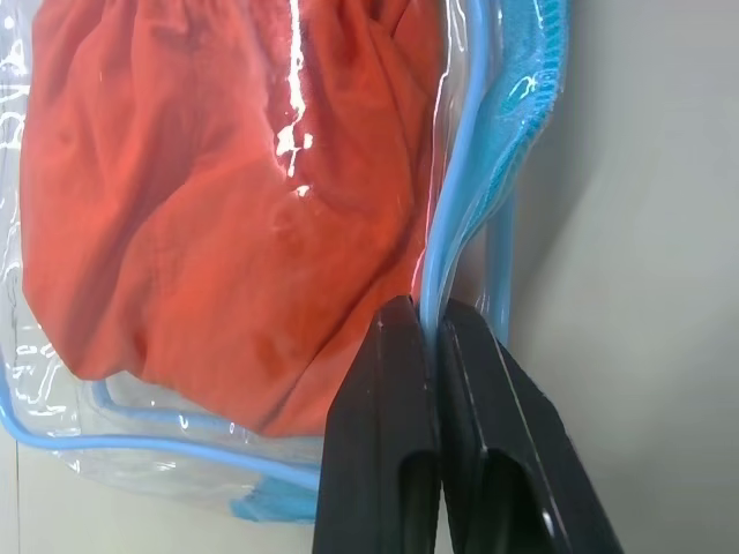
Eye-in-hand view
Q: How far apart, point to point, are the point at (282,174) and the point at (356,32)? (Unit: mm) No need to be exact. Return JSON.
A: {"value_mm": 39}
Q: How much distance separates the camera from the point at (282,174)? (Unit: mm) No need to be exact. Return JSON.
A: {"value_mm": 119}
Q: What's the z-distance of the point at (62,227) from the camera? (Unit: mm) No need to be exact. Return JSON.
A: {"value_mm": 150}
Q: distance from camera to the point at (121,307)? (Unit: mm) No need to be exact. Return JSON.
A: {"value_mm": 146}
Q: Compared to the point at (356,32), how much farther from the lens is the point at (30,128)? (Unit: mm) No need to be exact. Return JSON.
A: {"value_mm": 49}
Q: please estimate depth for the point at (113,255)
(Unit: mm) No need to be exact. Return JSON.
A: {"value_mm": 147}
